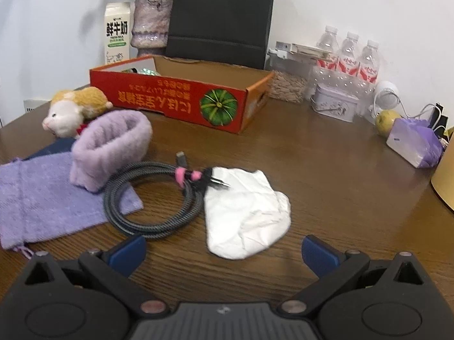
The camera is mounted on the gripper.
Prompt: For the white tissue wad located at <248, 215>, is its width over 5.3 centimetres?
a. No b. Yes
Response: b

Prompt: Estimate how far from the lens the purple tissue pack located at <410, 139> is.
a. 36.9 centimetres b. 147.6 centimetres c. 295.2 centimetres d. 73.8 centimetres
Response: a

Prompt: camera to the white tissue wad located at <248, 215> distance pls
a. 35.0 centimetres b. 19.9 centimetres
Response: b

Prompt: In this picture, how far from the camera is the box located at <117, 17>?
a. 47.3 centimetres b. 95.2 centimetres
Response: a

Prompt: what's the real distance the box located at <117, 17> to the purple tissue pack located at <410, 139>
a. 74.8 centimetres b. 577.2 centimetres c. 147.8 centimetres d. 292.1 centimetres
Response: a

